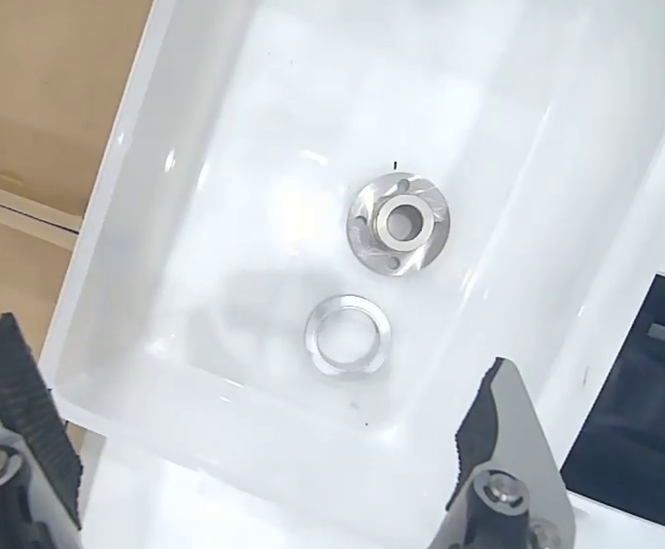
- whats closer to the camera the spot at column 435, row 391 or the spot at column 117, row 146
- The spot at column 117, row 146
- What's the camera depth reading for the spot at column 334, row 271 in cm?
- 28.1 centimetres
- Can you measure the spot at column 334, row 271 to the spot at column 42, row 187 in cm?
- 18.5 centimetres
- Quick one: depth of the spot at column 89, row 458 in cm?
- 27.3 centimetres
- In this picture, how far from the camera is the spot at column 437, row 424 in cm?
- 28.6 centimetres
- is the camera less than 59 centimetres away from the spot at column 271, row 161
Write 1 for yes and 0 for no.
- 1
